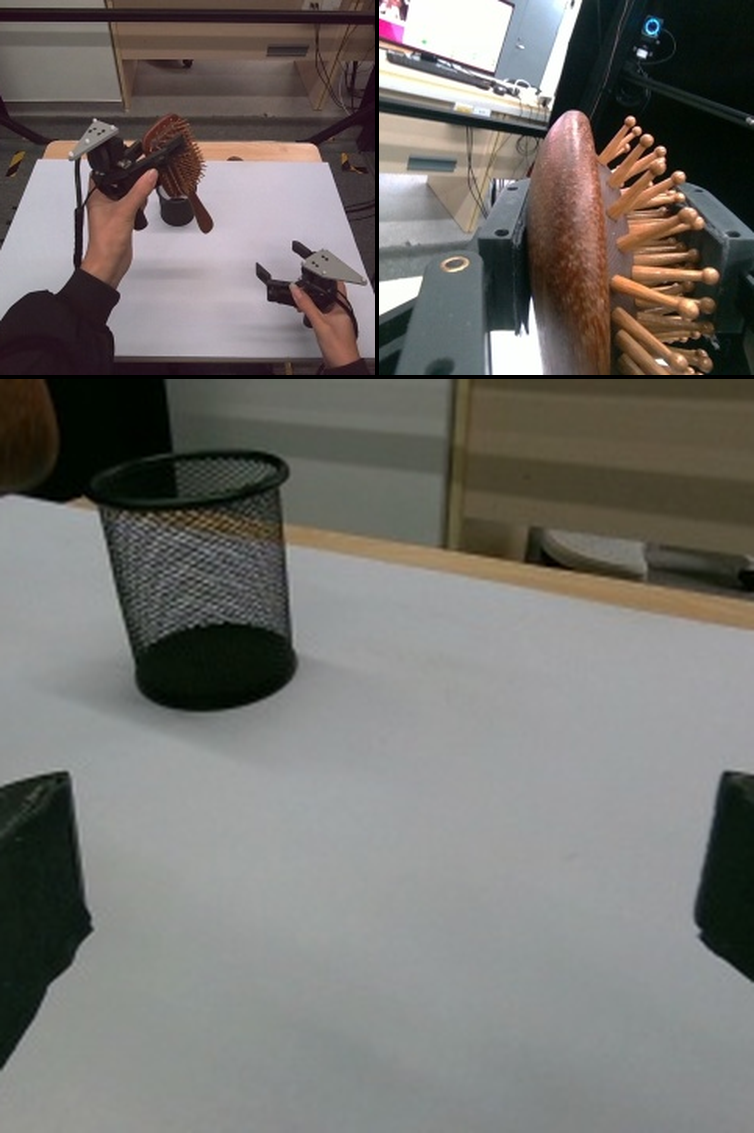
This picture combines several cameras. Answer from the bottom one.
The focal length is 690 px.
(1) Can you tell how far the point at (316, 430) is from the camera (metres)? Leave out the unit.
Solution: 1.535
(2) What is the depth value of the point at (705, 1031) (metres)? Leave out the unit.
Solution: 0.191
(3) Calculate the distance from the point at (453, 896) to the point at (419, 1043). Give it in metres. Leave out the unit.
Solution: 0.056
(4) Distance of the point at (316, 430) relative to the point at (80, 675) (metres)? Leave out the unit.
Solution: 1.377
